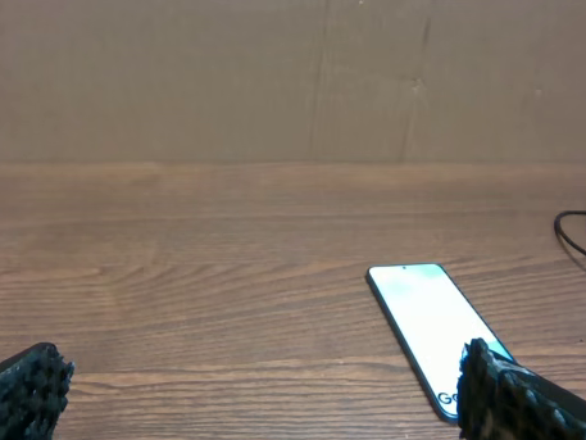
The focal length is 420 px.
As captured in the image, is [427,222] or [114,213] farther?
[427,222]

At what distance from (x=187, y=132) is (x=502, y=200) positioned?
0.440 m

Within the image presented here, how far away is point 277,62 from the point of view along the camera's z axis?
565 mm

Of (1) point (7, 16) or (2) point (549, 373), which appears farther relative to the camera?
(1) point (7, 16)

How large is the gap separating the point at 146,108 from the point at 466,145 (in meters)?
0.489

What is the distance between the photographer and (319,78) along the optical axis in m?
0.585

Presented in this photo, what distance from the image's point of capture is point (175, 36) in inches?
20.77

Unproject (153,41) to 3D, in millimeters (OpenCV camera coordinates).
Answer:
(-181, -231, 527)

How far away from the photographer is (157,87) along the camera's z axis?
21.84 inches

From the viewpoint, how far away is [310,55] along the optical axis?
0.568m

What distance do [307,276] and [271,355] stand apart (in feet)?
0.336

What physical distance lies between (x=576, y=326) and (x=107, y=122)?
585mm

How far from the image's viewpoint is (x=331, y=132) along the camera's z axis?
62.7cm

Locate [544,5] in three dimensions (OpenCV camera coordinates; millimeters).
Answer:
(342, -293, 584)

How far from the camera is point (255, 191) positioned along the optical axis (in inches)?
21.22

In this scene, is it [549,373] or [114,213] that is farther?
[114,213]

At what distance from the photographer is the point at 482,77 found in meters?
0.623

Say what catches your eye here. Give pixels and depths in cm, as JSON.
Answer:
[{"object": "phone", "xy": [430, 323], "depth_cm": 34.3}]
